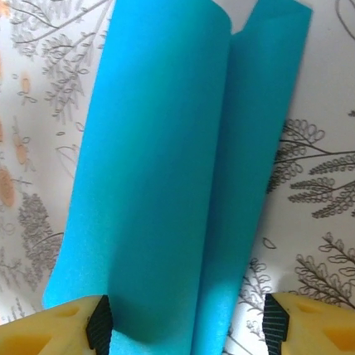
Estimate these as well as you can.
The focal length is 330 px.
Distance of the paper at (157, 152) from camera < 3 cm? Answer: no
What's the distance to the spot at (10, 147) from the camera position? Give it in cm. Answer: approx. 20.9 cm
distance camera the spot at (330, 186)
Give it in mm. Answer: approx. 78 mm
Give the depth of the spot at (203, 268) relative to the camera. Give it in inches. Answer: approx. 3.9 in
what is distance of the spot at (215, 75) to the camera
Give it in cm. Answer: approx. 8.3 cm
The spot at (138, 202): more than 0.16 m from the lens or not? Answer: no
